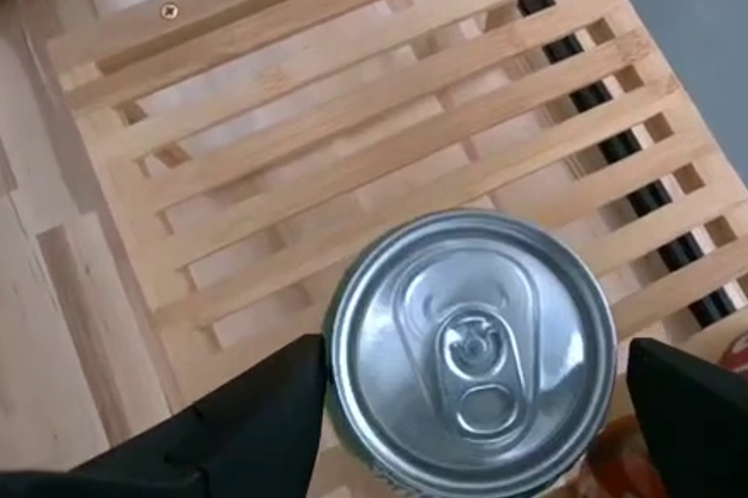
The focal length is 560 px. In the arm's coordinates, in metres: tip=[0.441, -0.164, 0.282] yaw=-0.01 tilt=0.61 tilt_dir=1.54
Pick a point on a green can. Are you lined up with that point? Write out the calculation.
Green can: pixel (472, 357)
Going straight down, the gripper lands at: (493, 355)
Error right in the picture ≈ -0.004 m
Error up in the picture ≈ 0.000 m
Picture right, in the arm's axes = (cos(yaw), sin(yaw)) = (cos(-0.01), sin(-0.01)) = (1.000, -0.010)
Picture up, in the arm's axes = (-sin(yaw), cos(yaw)) = (0.010, 1.000)
Move = error right * picture right + error up * picture up = -0.004 * (1.000, -0.010) + 0.000 * (0.010, 1.000) = (-0.004, 0.000) m
Target = tip + move = (0.441, -0.164) + (-0.004, 0.000) = (0.437, -0.164) m
Length of the move = sqrt((-0.004)^2 + 0.000^2) = 0.004 m
Lined up (within 0.02 m)? 0.004 < 0.02, so yes
